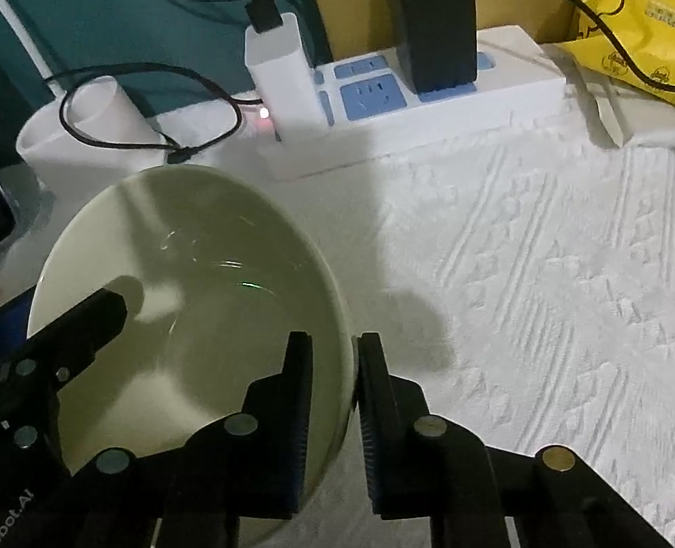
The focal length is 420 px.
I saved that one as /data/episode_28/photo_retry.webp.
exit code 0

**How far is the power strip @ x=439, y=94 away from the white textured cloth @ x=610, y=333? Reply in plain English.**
I get 5.9 in.

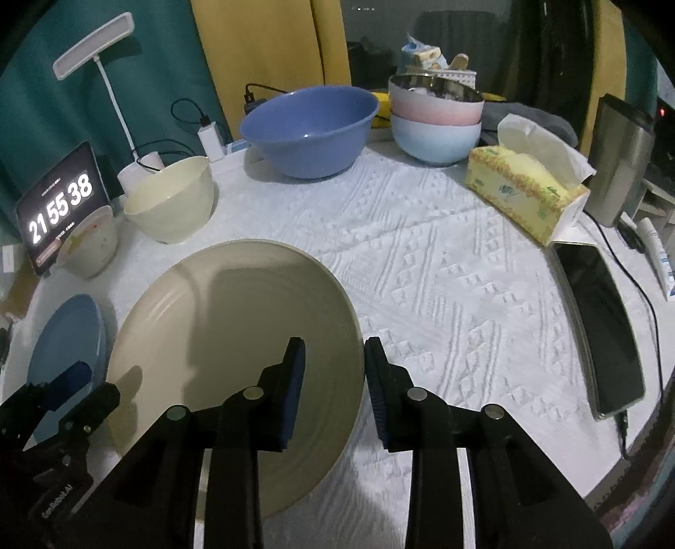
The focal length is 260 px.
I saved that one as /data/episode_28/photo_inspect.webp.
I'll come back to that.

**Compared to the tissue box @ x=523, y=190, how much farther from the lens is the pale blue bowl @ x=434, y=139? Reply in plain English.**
The pale blue bowl @ x=434, y=139 sits 2.5 in further back.

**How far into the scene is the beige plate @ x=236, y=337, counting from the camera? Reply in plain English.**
6.1 in or so.

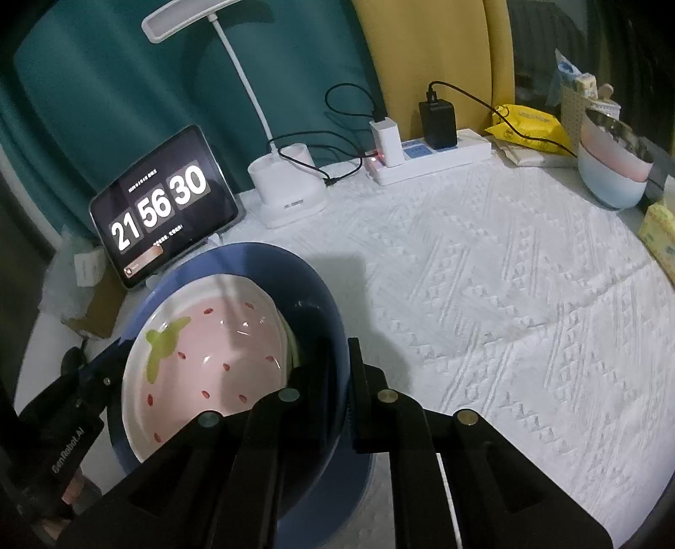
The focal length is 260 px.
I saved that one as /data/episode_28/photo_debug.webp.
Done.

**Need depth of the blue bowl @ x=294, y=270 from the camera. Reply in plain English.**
I'd estimate 5.1 in.

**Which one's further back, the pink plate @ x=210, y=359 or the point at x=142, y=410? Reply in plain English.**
The pink plate @ x=210, y=359 is further away.

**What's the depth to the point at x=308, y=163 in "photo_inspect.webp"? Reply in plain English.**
The point at x=308, y=163 in "photo_inspect.webp" sits about 10.0 in away.

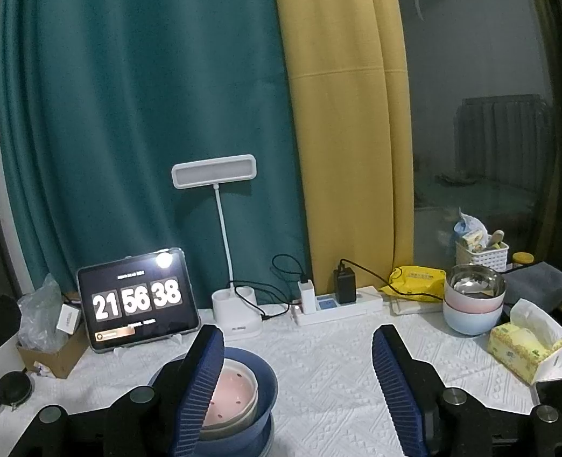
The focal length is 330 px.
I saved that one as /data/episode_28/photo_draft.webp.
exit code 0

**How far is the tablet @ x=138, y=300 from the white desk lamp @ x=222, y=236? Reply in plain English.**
They're about 8.7 in apart.

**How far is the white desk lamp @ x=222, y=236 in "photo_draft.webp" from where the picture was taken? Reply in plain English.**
It's roughly 26.3 in from the lens.

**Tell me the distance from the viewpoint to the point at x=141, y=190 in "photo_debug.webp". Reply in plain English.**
Estimated at 12.1 in.

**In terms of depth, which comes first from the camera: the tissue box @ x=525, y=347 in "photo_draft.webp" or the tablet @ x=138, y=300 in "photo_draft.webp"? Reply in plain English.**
The tissue box sits closer.

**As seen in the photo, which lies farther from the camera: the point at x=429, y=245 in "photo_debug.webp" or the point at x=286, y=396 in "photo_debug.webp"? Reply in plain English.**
The point at x=429, y=245 in "photo_debug.webp" is the more distant one.

